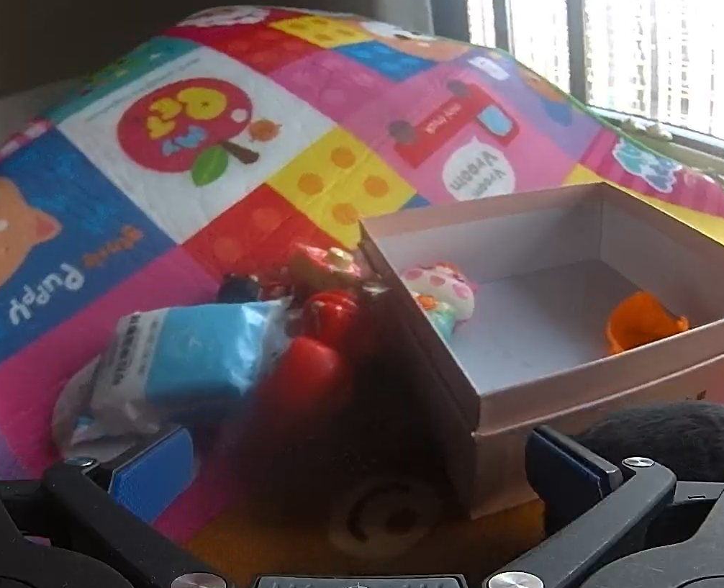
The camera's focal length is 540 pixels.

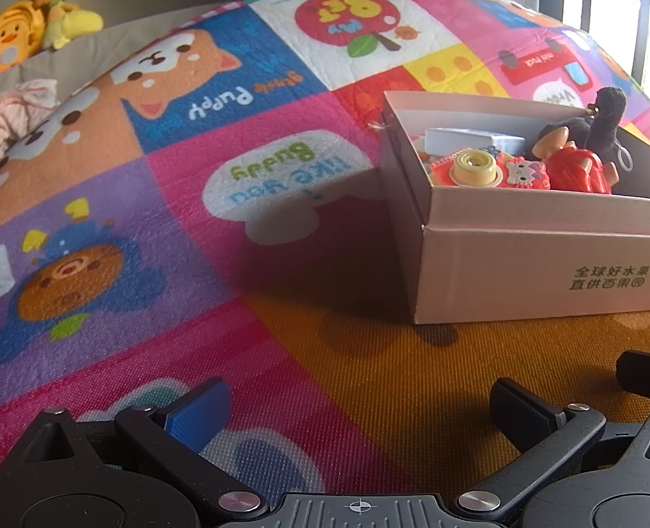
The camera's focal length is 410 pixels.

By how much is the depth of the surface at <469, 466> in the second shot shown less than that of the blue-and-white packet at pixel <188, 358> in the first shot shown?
141 mm
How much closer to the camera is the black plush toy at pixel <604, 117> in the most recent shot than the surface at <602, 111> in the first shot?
2341 mm
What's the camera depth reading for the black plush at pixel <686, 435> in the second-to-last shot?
134 mm
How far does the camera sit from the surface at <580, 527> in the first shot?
72 mm
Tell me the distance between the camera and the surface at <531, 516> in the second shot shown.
50 mm
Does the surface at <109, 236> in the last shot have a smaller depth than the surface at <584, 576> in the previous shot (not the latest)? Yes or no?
No
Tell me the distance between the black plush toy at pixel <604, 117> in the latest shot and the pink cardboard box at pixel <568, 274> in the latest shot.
110 mm
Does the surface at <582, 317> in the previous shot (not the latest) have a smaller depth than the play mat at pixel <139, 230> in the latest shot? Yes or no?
No
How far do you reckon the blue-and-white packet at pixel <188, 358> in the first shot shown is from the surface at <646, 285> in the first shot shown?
308 mm
